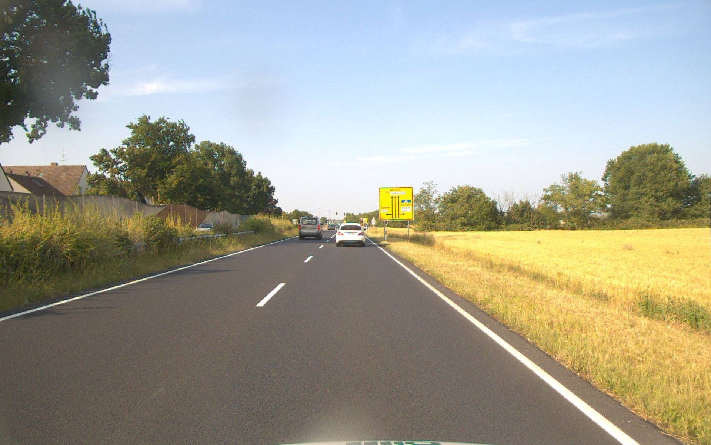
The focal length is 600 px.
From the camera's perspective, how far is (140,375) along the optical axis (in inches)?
232

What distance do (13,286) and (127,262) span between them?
476 centimetres

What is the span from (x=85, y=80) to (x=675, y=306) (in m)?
34.5

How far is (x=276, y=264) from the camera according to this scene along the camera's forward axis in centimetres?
2130

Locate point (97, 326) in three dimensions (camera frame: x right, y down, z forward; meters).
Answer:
(-3.82, 1.49, 8.65)

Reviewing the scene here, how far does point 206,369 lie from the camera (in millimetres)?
6218

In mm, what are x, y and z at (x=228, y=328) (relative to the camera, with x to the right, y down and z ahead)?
(-1919, 1511, 8656)

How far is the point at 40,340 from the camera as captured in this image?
762 centimetres

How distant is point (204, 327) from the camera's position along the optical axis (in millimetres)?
8569

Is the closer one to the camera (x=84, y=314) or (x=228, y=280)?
(x=84, y=314)

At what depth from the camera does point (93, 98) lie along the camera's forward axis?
129ft

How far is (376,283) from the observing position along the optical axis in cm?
1533

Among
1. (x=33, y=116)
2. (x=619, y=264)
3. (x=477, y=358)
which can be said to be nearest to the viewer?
(x=477, y=358)

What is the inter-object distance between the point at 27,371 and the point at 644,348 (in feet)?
22.9

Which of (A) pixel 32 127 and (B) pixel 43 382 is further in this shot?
(A) pixel 32 127

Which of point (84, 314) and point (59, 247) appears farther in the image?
point (59, 247)

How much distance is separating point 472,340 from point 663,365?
2258 mm

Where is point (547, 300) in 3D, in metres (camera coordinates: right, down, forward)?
(3.75, 1.57, 12.05)

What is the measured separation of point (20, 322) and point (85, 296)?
2.96 metres

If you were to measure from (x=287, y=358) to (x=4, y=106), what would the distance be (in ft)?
115

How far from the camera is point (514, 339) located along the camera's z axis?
788cm

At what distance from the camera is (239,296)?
1220cm

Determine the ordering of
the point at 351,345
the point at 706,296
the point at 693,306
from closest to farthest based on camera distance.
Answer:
1. the point at 351,345
2. the point at 693,306
3. the point at 706,296
